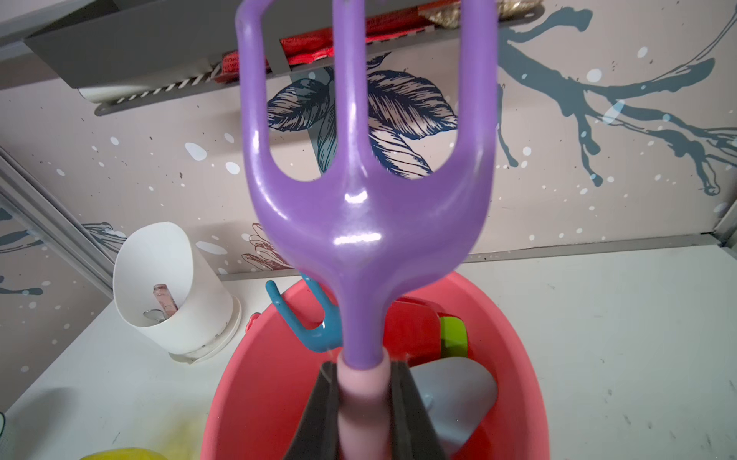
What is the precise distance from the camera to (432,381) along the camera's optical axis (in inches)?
8.12

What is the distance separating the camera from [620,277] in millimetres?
385

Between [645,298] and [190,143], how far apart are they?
722 mm

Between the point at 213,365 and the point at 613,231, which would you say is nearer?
the point at 213,365

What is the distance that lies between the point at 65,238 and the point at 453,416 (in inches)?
30.23

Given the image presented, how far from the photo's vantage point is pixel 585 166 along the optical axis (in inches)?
16.41

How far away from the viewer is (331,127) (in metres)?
0.407

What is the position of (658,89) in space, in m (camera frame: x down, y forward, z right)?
(-0.175, 0.350, 0.393)

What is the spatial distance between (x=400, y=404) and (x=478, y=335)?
0.160 meters

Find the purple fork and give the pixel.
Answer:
(366, 222)

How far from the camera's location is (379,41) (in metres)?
0.205

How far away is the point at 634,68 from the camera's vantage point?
0.339m

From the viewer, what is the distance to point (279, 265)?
0.568 meters

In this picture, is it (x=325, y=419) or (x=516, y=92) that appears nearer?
(x=325, y=419)

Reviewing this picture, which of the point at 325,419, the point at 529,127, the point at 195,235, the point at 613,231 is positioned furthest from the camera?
the point at 195,235

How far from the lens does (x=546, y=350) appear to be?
33.1 cm

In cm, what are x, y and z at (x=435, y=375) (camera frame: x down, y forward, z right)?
(11.0, 20.5, 5.3)

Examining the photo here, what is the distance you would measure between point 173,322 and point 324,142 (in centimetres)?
32.2
